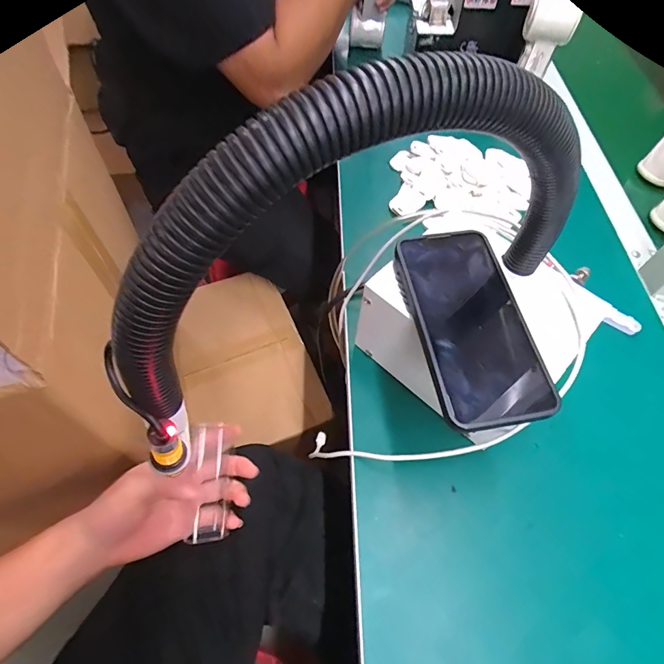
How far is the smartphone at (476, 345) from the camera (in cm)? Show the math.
Edge pixels: (442, 234), (508, 426)
Real size across the line of sight ≈ 15.2 cm
Size in pixels = sqrt((508 - 442)^2 + (426 - 234)^2) = 203 px
Focal length ≈ 410 px
Distance from the camera = focal length * real size / size in pixels = 410 * 15.2 / 203 = 30.7 cm
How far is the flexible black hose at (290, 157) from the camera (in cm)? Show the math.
Edge pixels: (111, 320), (577, 133)
Real size across the line of sight ≈ 26.8 cm
Size in pixels = sqrt((577 - 111)^2 + (320 - 133)^2) = 502 px
Distance from the camera = focal length * real size / size in pixels = 410 * 26.8 / 502 = 21.9 cm
